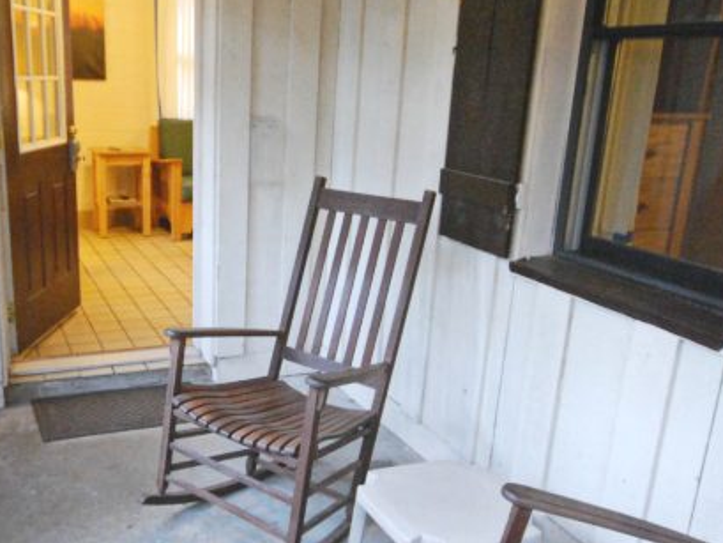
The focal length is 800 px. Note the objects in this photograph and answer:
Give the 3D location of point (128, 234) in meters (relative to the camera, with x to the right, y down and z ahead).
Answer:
(-1.99, -0.31, 6.51)

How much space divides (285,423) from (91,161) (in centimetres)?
499

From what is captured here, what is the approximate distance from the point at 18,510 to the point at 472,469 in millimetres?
1464

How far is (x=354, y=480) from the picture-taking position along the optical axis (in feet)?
8.51

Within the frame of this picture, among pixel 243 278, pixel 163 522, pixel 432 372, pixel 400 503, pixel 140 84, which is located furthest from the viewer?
pixel 140 84

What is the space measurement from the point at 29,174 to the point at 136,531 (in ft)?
6.24

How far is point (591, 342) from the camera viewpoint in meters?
2.32

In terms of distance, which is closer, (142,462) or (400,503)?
(400,503)

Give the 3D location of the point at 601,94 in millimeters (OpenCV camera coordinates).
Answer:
(680, -510, 2495)

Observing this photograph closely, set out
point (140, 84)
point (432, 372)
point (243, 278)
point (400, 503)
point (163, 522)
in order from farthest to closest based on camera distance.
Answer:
point (140, 84), point (243, 278), point (432, 372), point (163, 522), point (400, 503)

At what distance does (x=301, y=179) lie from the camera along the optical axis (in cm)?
371

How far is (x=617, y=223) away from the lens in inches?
97.5

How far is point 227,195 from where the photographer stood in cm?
355

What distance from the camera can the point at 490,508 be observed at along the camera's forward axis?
214cm

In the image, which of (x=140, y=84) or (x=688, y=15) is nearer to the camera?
(x=688, y=15)

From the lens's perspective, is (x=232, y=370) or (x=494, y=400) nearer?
(x=494, y=400)

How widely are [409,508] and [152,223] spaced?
16.6 feet

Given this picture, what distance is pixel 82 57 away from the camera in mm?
6571

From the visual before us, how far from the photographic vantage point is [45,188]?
3.75m

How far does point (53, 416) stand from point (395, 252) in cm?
164

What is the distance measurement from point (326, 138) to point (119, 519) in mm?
1984

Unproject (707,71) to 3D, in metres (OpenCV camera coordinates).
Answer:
(0.85, -0.49, 2.19)

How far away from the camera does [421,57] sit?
10.1ft
